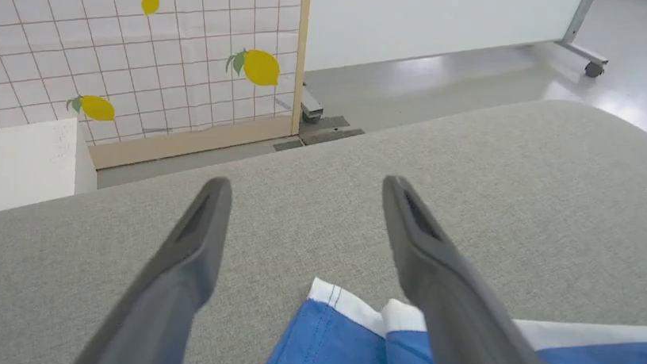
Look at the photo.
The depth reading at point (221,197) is 0.101 m.
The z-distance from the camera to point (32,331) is 0.215 m.
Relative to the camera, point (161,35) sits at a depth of 0.676 m.
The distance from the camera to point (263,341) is 0.231 m.
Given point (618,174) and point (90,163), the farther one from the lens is point (90,163).
